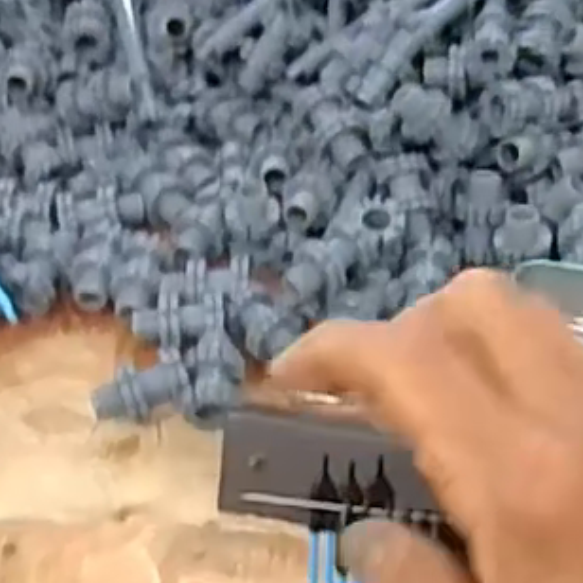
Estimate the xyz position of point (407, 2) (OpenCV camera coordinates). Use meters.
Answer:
(0.055, -0.135, 0.511)

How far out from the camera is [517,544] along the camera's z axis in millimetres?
200

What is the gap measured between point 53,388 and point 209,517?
9.4 cm

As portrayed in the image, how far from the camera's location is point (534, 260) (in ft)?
1.444

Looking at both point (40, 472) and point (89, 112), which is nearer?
point (40, 472)

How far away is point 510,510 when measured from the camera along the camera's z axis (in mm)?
201

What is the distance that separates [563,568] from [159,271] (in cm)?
30.1

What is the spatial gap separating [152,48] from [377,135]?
141 mm

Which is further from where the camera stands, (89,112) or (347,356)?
(89,112)

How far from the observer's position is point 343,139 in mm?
487

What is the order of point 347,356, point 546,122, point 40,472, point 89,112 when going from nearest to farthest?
point 347,356
point 40,472
point 546,122
point 89,112

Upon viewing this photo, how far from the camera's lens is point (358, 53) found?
503 mm

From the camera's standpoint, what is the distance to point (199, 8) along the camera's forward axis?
1.895 feet

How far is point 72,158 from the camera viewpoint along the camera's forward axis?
1.717ft

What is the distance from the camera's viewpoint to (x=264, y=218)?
48.0cm

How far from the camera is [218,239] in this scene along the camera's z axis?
1.593 ft

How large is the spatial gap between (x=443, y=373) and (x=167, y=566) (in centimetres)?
20.6

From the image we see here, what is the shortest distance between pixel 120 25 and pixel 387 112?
6.47 inches

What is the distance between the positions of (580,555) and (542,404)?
3.6 centimetres

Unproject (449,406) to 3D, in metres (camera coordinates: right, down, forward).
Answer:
(0.031, 0.023, 0.214)

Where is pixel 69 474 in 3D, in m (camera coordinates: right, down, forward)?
(-0.085, 0.070, 0.425)

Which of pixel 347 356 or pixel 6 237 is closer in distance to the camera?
pixel 347 356

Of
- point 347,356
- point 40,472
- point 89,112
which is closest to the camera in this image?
point 347,356
